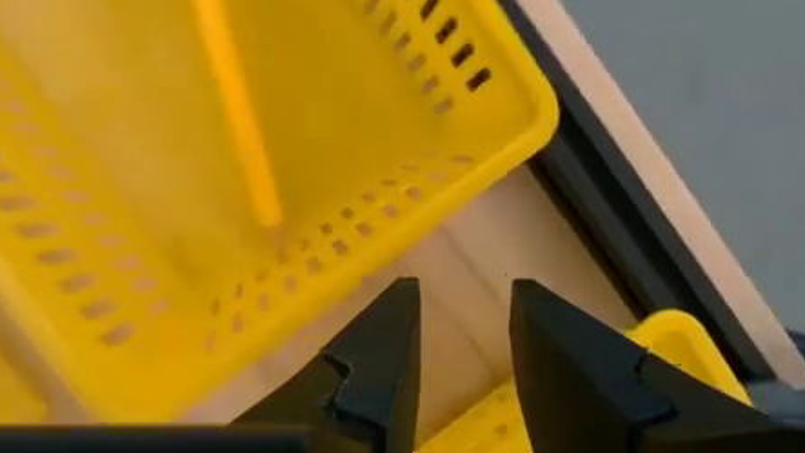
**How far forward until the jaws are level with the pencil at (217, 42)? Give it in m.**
~0.072 metres

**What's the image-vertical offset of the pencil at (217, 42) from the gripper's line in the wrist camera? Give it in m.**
0.039 metres up

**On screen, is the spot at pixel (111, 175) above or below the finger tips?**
above

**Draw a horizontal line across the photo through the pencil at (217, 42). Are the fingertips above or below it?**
below

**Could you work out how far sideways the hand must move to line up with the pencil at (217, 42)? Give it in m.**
0.066 metres left

